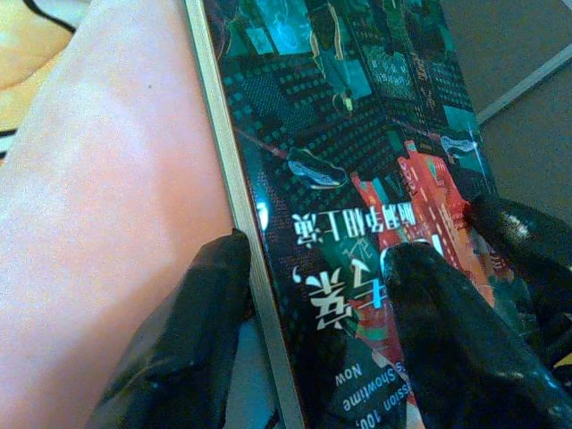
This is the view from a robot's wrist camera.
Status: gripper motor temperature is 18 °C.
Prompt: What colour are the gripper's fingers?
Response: The gripper's fingers are black.

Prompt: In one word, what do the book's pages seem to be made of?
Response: Paper

Prompt: i need the depth for the point at (x=78, y=351)
(in centimetres)
Response: 8.1 cm.

Prompt: What is the true 3D distance from the point at (x=304, y=240) to the point at (x=532, y=223), in centimetres?
Response: 9.8 cm.

Prompt: What is the Euclidean distance between the book at (x=357, y=180) and the point at (x=265, y=220), in centimetres?
Response: 4.2 cm.

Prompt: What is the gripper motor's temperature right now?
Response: The gripper motor's temperature is 18 °C.

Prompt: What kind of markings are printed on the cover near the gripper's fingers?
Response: There is white printed text, including Chinese characters and some English words.

Prompt: How far is the book at (x=357, y=180) from where the picture was taken, in centimetres?
Response: 12.4 cm.

